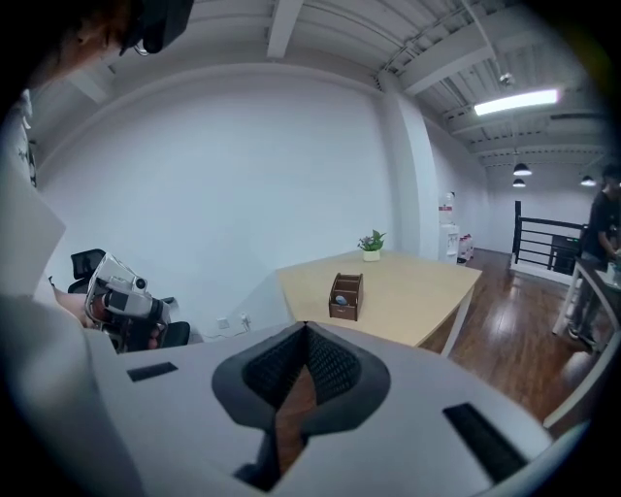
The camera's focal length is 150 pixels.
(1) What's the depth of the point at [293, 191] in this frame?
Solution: 107.1 centimeters
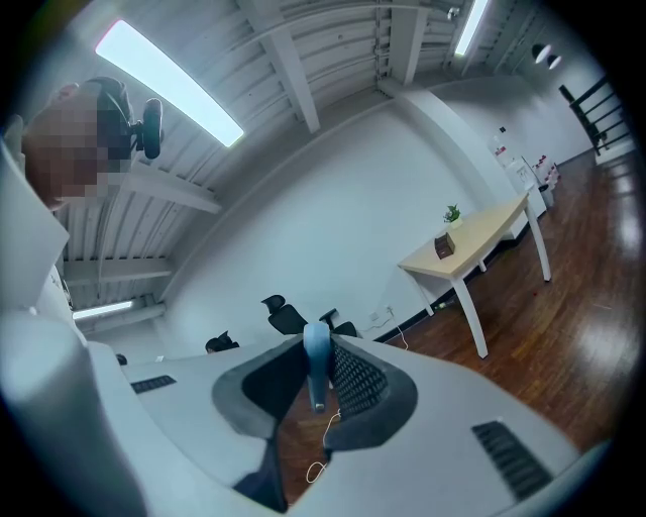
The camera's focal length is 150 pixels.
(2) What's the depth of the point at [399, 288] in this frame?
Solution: 156.5 centimeters
